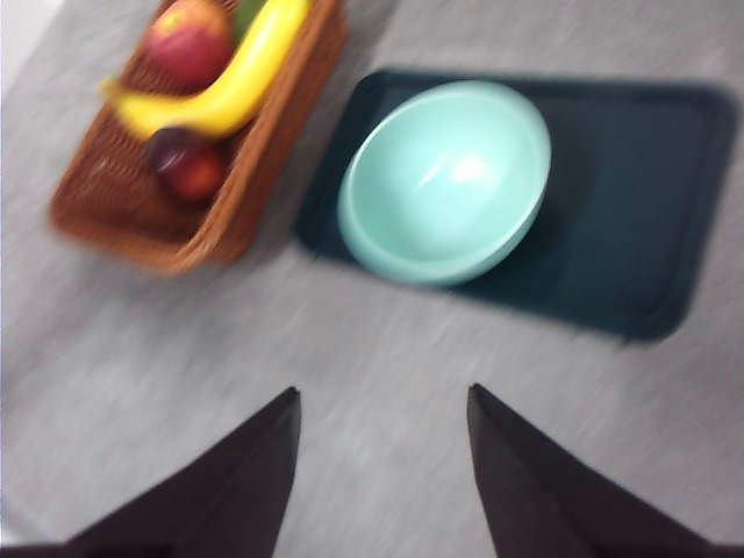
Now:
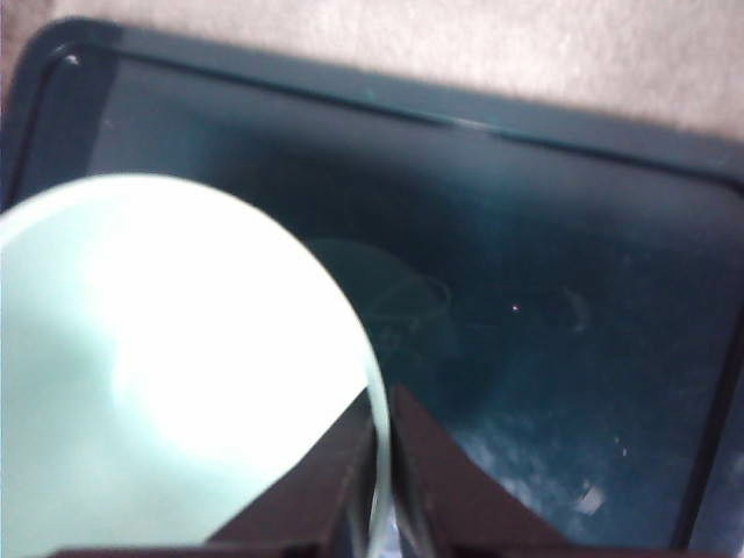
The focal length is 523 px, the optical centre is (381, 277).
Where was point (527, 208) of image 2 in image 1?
[599, 120]
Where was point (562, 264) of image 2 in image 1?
[616, 140]
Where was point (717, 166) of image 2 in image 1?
[684, 93]
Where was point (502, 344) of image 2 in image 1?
[588, 175]
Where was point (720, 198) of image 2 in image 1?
[687, 106]
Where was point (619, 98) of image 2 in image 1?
[640, 76]
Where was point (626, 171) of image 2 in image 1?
[644, 101]
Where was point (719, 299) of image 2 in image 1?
[690, 145]
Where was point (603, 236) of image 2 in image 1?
[635, 127]
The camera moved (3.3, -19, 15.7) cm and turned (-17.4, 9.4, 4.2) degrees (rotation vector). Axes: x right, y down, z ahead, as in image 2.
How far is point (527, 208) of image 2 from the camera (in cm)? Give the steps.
In image 1: (599, 120)
Lens distortion: small
Without the rotation = (599, 120) rotated by (17.4, -9.4, -4.2) degrees = (510, -77)
Parallax in y = -77 − 208 = -285 px
Pixels from centre = -77 − 277 = -354 px
Depth = (focal length × move down − pixels from centre × move ahead) ÷ parallax = (523 × (-19) − (-354) × 15.7) ÷ (-285) = (-9937 − (-5557.8)) ÷ (-285) = -4379.2 ÷ (-285) = 15.4 cm
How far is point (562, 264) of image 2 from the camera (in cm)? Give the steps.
In image 1: (616, 140)
Lens distortion: small
Without the rotation = (616, 140) rotated by (17.4, -9.4, -4.2) degrees = (526, -52)
Parallax in y = -52 − 264 = -316 px
Pixels from centre = -52 − 277 = -329 px
Depth = (focal length × move down − pixels from centre × move ahead) ÷ parallax = (523 × (-19) − (-329) × 15.7) ÷ (-316) = (-9937 − (-5165.3)) ÷ (-316) = -4771.7 ÷ (-316) = 15.1 cm
